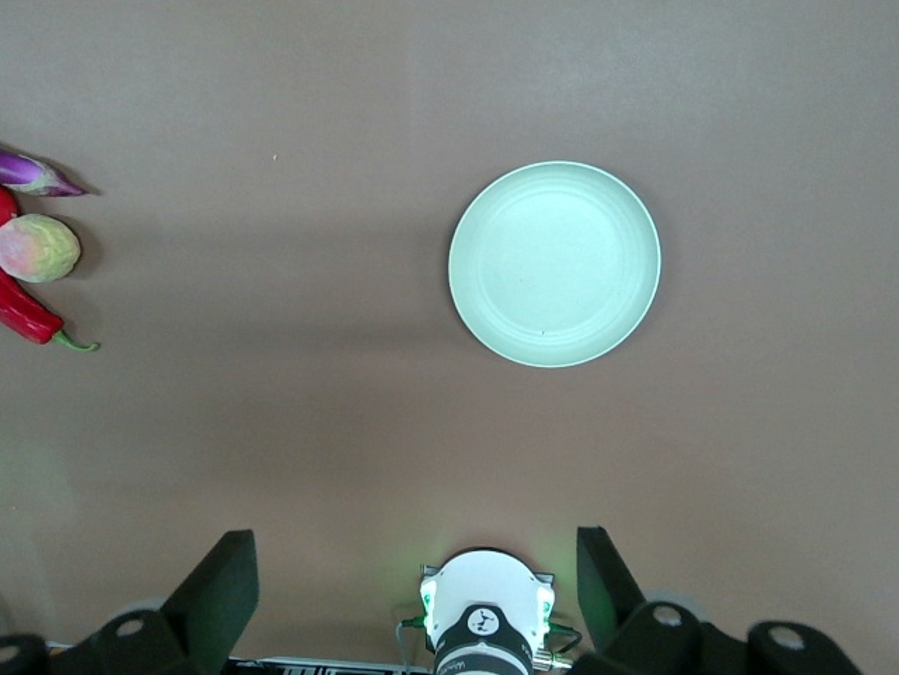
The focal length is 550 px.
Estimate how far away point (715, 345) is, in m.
0.62
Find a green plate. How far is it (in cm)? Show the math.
Location: (554, 252)
Endpoints: (448, 264), (659, 264)
Apparent size = 659 - 448 = 211 px
Physical size ≈ 22.6 cm
Depth = focal length · physical size / apparent size = 550 · 22.6 / 211 = 58.9 cm
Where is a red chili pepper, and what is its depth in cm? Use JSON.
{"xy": [23, 312], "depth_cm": 66.6}
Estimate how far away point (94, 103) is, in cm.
59.1
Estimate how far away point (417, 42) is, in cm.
53.8
